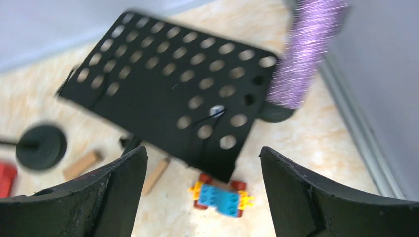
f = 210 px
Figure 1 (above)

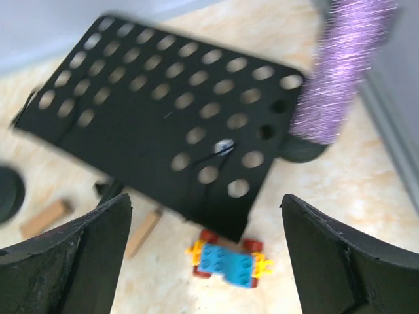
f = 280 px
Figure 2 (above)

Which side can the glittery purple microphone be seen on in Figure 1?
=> right
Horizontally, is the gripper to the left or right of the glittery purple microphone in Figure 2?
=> left
